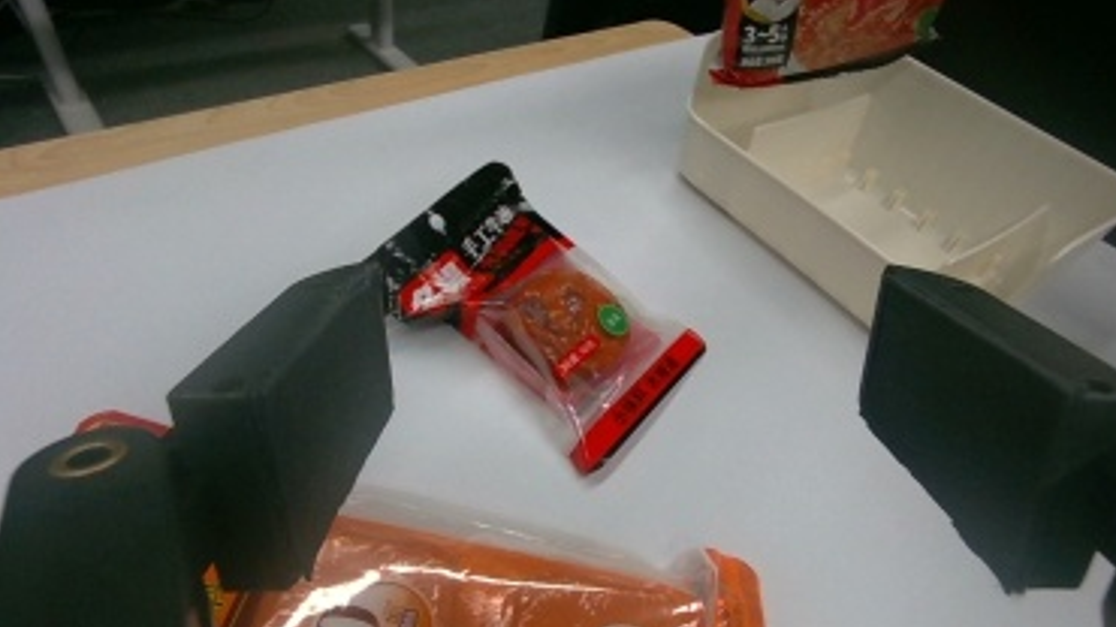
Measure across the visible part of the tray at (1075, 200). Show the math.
True size ~ 24.0 cm
Edge pixels: (695, 84), (1038, 275)
Size in the image = sqrt((1038 - 695)**2 + (275 - 84)**2) = 393 px
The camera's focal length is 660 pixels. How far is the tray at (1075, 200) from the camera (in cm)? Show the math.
Distance = focal length * true size / size in the image = 660 * 24.0 / 393 = 40.3 cm
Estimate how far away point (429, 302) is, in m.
0.310
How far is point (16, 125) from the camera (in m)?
1.367
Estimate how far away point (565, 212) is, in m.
0.404
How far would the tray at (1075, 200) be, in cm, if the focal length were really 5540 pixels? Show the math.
Distance = focal length * true size / size in the image = 5540 * 24.0 / 393 = 338.3 cm
